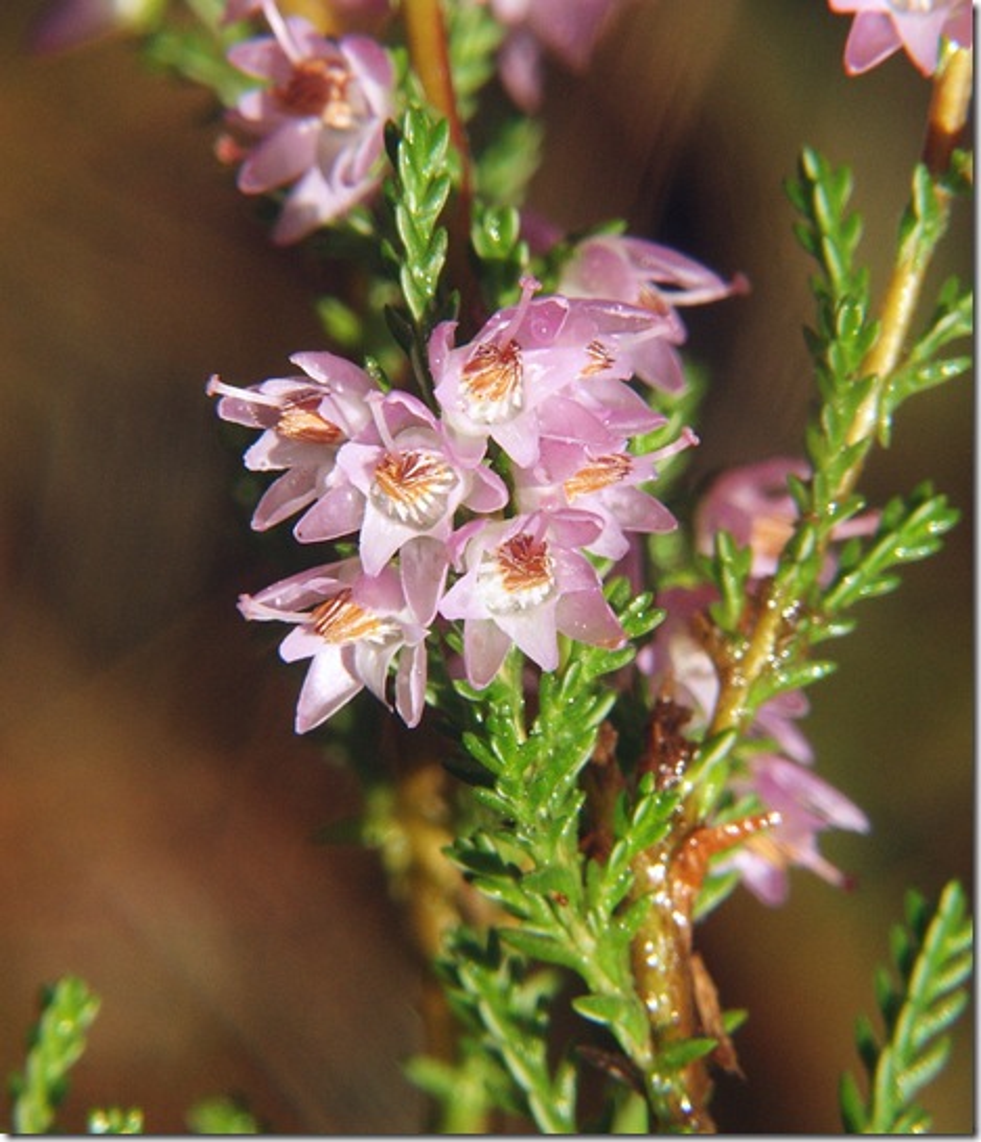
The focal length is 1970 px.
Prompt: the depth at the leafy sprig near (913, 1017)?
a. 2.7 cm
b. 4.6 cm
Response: b. 4.6 cm

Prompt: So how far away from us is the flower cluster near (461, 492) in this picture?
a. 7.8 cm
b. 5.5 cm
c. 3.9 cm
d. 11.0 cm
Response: c. 3.9 cm

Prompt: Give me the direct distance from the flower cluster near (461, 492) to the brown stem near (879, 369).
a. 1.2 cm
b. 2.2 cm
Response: a. 1.2 cm

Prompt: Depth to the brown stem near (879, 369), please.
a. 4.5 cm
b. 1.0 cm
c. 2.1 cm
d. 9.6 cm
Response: a. 4.5 cm

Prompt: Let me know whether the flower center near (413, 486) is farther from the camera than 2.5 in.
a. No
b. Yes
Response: a. No

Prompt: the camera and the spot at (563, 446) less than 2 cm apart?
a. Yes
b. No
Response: b. No

